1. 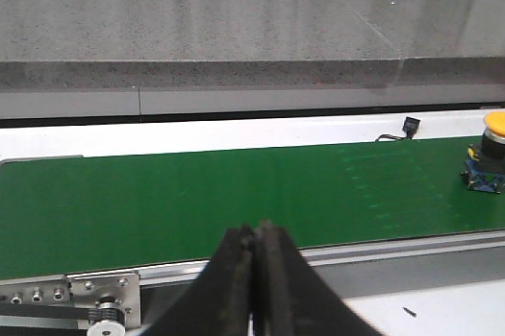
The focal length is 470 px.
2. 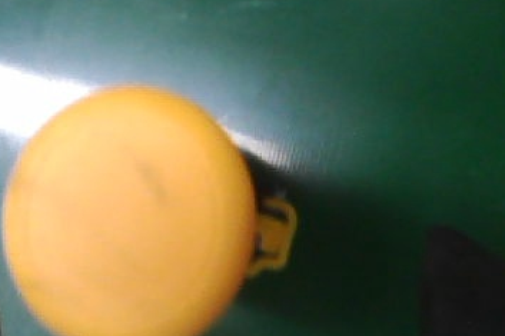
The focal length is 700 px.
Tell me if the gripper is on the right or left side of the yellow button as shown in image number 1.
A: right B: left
B
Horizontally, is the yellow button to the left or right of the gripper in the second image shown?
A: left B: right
A
